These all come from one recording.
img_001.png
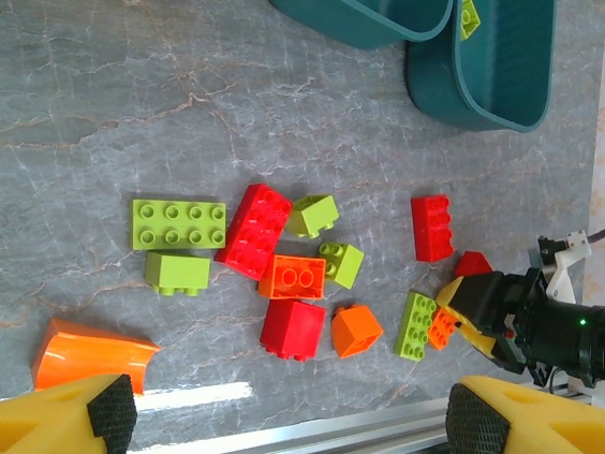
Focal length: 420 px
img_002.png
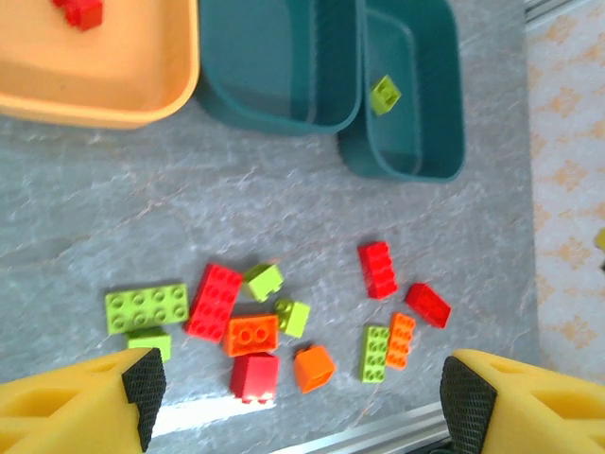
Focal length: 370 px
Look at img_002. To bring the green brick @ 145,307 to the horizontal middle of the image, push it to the right.
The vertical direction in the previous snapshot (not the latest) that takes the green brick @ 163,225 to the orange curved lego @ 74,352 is down.
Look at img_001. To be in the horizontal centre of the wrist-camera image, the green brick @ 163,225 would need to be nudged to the right.
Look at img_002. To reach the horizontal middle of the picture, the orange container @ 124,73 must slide right.
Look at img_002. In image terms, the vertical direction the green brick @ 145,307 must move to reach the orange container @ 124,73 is up.
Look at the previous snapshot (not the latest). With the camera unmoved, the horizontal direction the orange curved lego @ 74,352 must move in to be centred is right.
